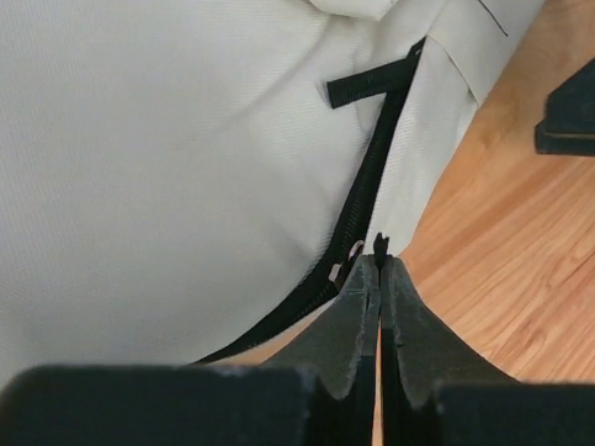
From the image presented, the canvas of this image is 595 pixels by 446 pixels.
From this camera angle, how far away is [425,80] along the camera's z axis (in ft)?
0.700

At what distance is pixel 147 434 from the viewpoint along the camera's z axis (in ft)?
0.108

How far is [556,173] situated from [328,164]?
140mm

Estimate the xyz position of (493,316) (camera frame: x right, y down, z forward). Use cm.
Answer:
(9.4, 4.5, 24.6)

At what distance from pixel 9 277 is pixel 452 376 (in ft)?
0.463

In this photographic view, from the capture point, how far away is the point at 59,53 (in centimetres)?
17.2

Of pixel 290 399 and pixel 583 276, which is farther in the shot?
pixel 583 276

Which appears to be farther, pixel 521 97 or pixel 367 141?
pixel 521 97

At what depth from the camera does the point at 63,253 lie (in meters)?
0.172

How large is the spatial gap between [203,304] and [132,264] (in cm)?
2.7

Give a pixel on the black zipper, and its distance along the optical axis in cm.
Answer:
(371, 185), 20.5 cm

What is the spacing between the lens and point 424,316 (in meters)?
0.098

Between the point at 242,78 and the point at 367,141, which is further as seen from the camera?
the point at 367,141

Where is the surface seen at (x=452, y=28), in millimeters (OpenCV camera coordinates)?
(67, -84, 220)

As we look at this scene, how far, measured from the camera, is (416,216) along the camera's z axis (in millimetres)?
224

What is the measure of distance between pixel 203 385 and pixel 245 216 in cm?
15.8

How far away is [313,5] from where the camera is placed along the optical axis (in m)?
0.199

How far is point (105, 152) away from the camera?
17.4 cm
